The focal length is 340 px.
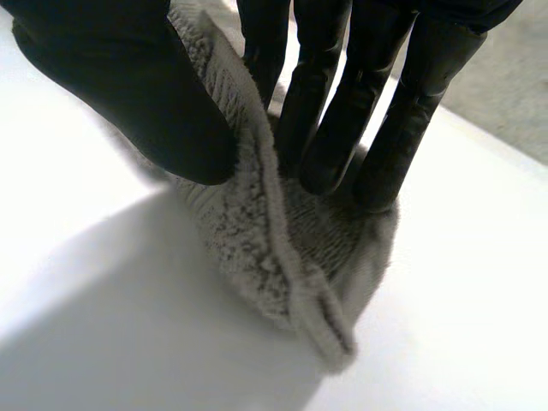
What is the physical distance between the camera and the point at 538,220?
1.476 feet

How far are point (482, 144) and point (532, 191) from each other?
0.352ft

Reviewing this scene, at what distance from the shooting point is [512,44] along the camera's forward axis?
549 mm

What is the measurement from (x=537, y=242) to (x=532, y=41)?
1.122 ft

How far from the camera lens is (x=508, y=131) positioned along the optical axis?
59.4 cm

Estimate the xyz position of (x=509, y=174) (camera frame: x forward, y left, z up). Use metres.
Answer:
(0.516, -0.369, 0.044)

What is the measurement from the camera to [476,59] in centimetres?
57.8

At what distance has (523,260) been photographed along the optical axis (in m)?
0.39

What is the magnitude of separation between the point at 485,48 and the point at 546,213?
29.6cm

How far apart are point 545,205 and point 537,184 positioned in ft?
0.19

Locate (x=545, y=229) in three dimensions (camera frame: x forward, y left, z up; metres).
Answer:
(0.441, -0.362, -0.036)

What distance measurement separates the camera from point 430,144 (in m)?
0.49

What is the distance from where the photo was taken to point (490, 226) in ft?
1.34

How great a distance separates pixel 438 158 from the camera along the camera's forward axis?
1.555ft

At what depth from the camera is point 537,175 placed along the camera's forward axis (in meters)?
0.55

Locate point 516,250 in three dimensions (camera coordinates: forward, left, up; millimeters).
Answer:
(394, -290, -56)
